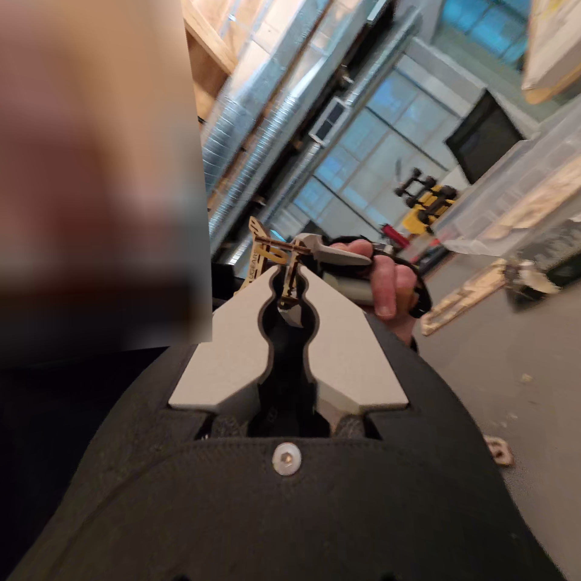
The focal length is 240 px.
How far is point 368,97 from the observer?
462.4 centimetres

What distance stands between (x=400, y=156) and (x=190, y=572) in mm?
5759

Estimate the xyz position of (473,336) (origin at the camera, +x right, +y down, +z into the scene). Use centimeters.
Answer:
(24.2, 6.1, 32.3)

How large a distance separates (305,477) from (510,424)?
9.48 inches

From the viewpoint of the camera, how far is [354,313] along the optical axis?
95 mm

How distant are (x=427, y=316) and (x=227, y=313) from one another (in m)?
0.498

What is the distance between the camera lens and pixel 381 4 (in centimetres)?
290.0

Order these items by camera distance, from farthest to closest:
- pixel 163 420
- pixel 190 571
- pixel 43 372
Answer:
pixel 43 372
pixel 163 420
pixel 190 571

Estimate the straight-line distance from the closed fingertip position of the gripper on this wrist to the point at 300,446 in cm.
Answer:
11.2

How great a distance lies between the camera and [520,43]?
372.6 centimetres

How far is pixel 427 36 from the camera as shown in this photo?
3.850m

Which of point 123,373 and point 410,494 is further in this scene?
point 123,373

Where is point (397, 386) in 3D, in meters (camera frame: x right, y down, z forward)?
(0.030, 0.027, 0.068)

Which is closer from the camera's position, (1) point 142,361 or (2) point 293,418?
(1) point 142,361

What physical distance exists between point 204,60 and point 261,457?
3646 millimetres

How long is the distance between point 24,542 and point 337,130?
16.611 ft

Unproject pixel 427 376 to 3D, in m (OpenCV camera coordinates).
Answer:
(0.040, 0.025, 0.071)

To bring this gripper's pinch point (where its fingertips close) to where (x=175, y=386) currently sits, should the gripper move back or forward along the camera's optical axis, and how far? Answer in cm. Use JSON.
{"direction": "back", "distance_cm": 8.5}

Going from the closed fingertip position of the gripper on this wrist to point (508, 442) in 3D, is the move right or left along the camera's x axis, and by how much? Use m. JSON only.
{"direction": "right", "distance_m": 0.167}

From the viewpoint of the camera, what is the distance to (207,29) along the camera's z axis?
2148mm

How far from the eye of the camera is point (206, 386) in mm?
68

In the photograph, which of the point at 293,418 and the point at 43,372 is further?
the point at 293,418

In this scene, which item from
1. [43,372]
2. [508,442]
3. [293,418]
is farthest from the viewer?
[293,418]

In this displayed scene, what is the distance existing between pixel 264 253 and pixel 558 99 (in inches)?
234.92

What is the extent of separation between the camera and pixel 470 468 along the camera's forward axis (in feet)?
0.170

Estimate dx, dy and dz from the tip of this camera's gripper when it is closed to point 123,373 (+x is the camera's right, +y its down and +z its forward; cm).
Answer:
(-18.0, 10.4, 11.0)

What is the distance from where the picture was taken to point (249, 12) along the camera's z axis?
2587mm
